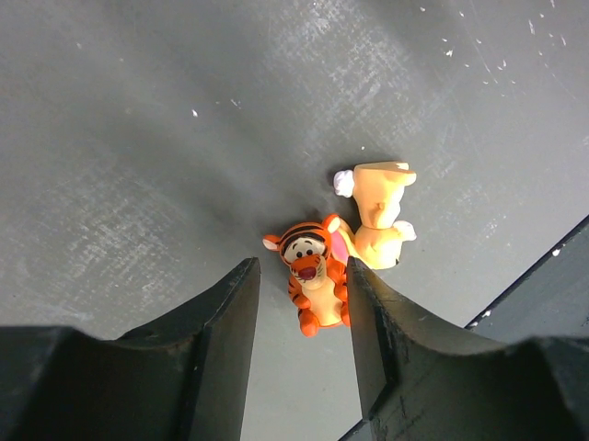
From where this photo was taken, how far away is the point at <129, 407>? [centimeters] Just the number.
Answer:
4.9
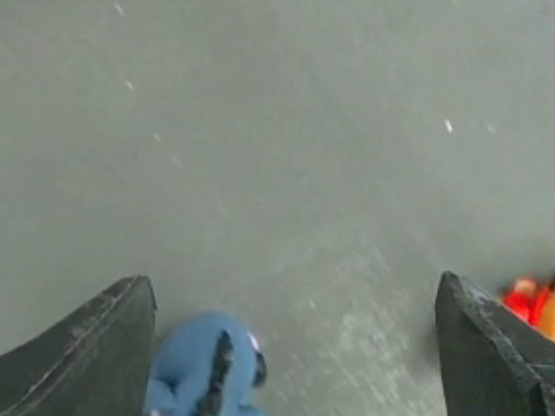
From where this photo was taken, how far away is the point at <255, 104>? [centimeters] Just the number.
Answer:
24.8
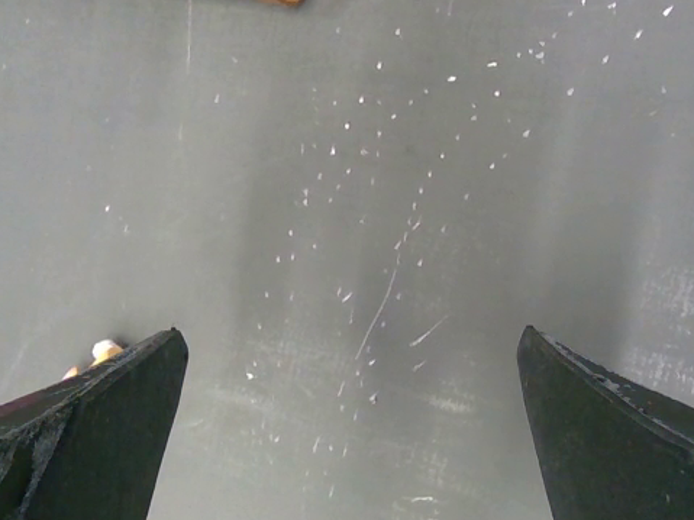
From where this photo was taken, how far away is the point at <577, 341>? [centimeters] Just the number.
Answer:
19.7
